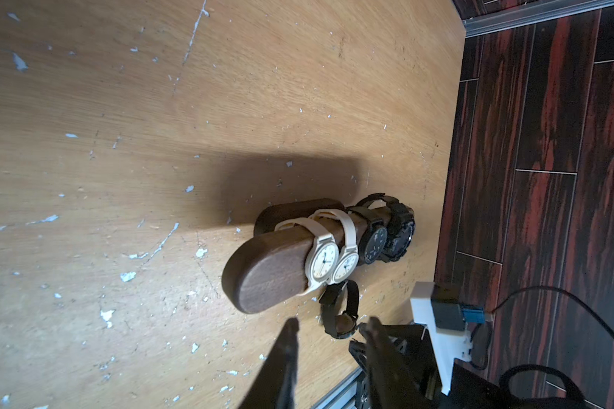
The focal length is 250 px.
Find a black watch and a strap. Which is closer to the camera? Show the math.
Black watch: pixel (373, 241), depth ~ 25.7 cm
Strap: pixel (310, 224), depth ~ 20.5 cm
Depths: 20.5 < 25.7
Closer to the camera: strap
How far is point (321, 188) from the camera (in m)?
0.325
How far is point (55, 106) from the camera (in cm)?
14.6
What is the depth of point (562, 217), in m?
0.574
